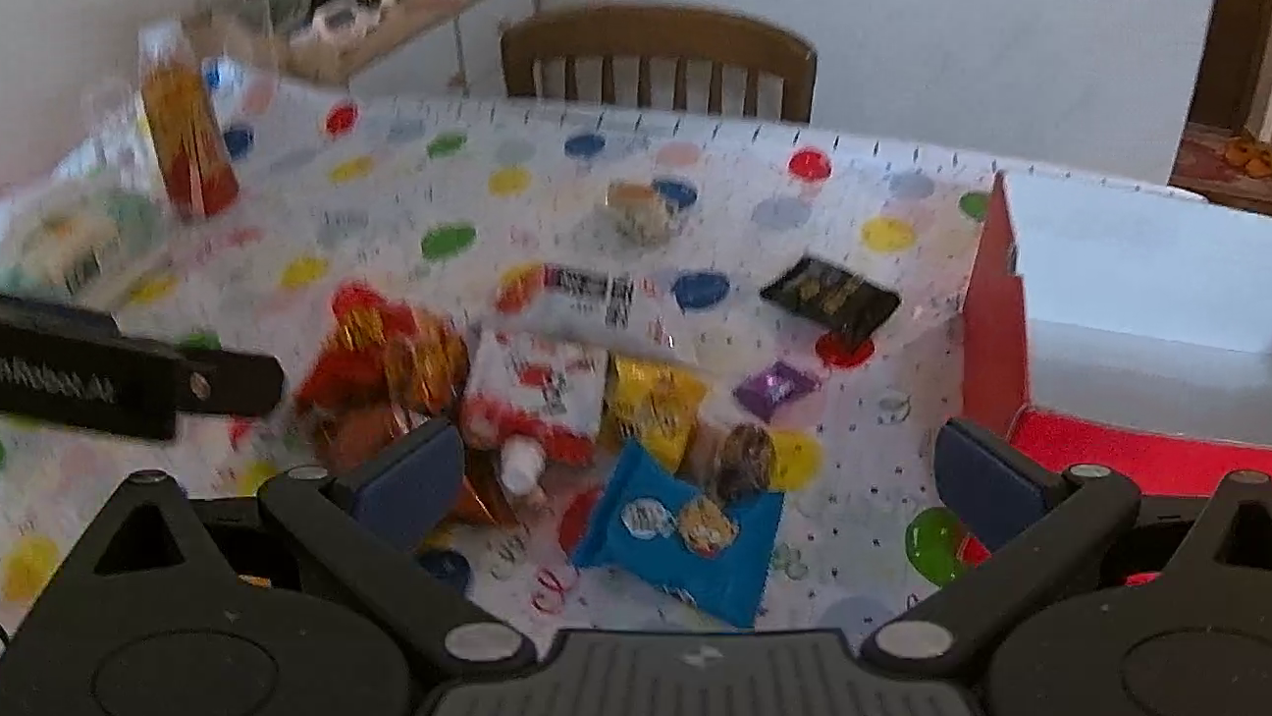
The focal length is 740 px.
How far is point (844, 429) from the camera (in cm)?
38.6
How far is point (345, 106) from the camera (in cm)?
74.2
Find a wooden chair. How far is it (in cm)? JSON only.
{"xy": [660, 63], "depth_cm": 104.2}
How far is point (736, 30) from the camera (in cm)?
94.7
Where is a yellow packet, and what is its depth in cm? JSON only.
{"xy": [655, 406], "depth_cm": 36.5}
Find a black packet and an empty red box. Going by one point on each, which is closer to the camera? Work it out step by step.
Black packet: at (830, 295), depth ≈ 45.2 cm
Empty red box: at (1198, 462), depth ≈ 23.3 cm
Comparison: 23.3 < 45.2
Answer: empty red box
